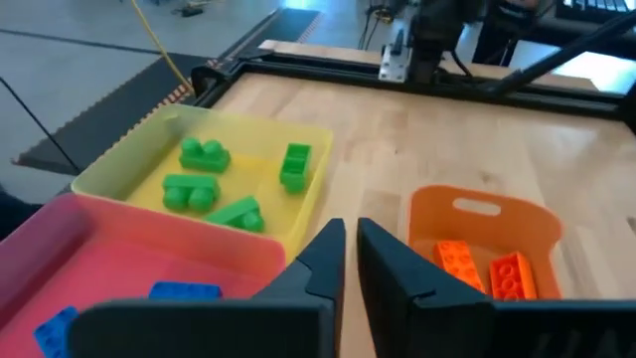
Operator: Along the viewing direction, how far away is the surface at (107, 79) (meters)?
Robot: Around 2.448 m.
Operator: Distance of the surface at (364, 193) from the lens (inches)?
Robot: It's 16.9 in away.
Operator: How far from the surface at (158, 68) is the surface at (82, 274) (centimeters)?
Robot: Somewhere around 267.3 cm.
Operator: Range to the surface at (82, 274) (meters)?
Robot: Looks like 0.333 m.
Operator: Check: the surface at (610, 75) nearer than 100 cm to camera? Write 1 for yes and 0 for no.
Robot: 1
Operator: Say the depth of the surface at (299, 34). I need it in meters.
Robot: The depth is 3.143 m.
